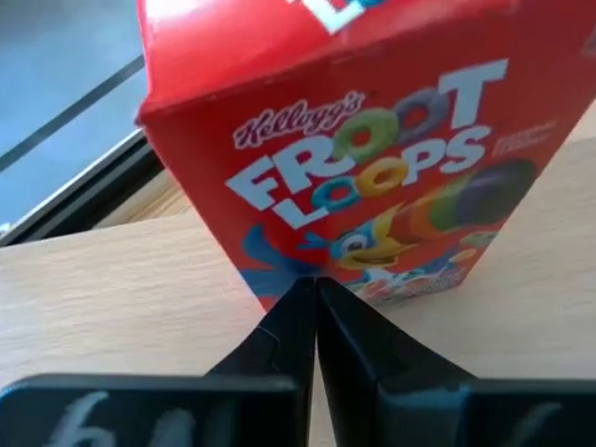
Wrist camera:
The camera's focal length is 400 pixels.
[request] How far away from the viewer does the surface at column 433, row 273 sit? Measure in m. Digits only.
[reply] 0.130
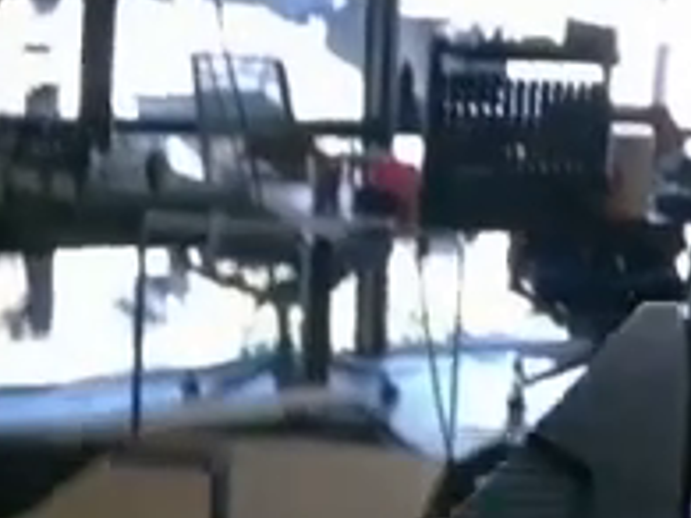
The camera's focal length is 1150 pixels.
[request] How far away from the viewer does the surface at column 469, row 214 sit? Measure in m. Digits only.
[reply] 2.609
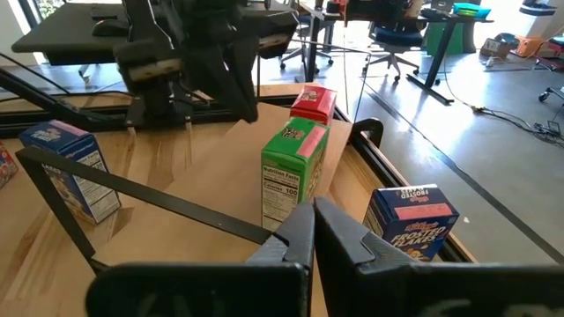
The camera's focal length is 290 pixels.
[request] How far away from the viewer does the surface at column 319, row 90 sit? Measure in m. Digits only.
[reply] 0.358
